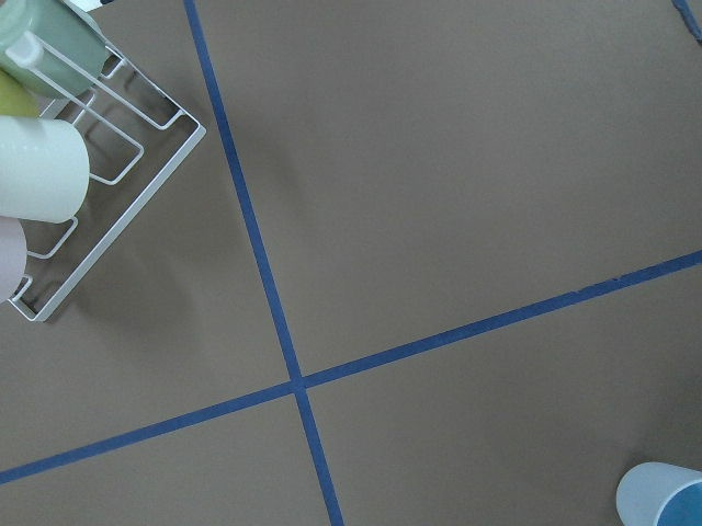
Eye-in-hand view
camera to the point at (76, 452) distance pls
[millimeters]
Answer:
Approx. 427 mm.
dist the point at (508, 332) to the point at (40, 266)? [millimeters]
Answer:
Approx. 406 mm.
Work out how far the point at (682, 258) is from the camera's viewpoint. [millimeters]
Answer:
Approx. 392 mm.
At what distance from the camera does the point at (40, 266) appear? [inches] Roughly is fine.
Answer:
Approx. 18 in.
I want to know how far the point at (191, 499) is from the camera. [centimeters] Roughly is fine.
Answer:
Approx. 41 cm.
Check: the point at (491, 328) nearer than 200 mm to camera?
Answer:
No.
